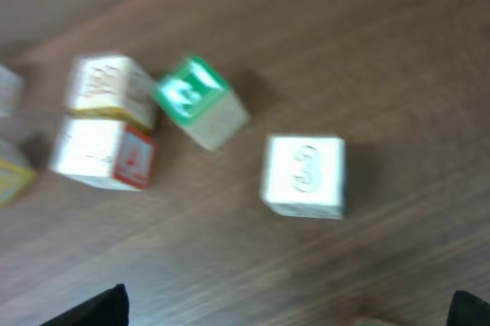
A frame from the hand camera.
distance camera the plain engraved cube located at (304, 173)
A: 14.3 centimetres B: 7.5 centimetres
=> A: 14.3 centimetres
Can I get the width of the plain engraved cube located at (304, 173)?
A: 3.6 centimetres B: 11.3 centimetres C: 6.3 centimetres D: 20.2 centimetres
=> A: 3.6 centimetres
